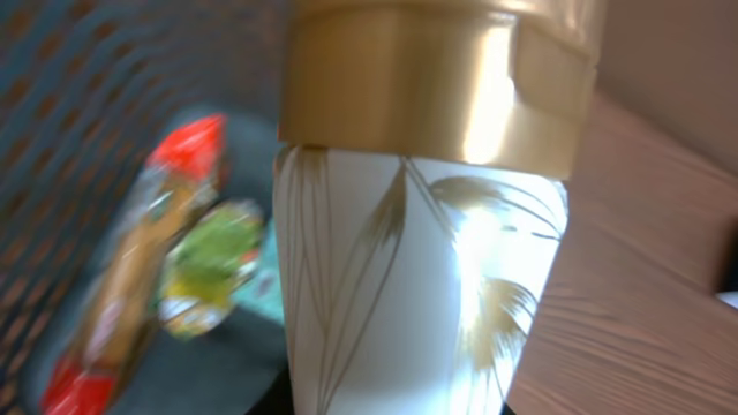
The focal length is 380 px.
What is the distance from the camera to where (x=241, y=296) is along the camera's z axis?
37.0cm

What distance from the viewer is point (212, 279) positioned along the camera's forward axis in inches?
13.96

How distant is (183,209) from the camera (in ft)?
1.147

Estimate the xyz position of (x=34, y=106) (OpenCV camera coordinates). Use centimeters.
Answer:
(-22.6, -6.9, 24.9)

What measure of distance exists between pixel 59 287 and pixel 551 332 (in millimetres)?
522

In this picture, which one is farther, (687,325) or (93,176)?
(687,325)

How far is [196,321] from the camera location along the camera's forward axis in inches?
13.25

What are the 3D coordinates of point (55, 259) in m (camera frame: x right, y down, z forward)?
(-0.274, 0.044, 0.322)

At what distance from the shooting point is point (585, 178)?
482 millimetres

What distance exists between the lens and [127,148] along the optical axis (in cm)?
34.2

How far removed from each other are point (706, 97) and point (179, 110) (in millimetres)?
595

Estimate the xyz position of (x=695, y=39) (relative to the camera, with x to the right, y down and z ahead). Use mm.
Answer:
(349, -182, 399)

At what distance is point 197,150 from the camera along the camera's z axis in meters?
0.352

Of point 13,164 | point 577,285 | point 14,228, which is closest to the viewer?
point 13,164

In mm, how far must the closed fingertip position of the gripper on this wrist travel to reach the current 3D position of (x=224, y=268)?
301

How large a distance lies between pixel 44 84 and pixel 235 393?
30.7cm

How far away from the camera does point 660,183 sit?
0.492m

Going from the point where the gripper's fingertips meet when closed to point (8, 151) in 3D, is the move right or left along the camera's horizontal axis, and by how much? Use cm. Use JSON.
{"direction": "left", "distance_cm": 24.0}

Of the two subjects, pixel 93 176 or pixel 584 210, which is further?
pixel 584 210

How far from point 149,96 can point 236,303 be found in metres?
0.211

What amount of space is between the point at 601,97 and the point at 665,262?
23.1 centimetres

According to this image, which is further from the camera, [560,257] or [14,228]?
[560,257]

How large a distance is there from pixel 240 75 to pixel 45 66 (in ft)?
0.462

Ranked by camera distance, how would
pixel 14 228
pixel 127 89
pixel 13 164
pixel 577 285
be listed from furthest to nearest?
pixel 577 285 → pixel 127 89 → pixel 14 228 → pixel 13 164

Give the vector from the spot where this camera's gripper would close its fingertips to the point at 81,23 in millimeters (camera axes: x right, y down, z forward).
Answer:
(-194, -159, 155)

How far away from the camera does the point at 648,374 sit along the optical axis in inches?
18.03

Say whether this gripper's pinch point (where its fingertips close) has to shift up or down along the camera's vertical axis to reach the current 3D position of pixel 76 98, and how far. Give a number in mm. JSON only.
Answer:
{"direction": "up", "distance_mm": 115}
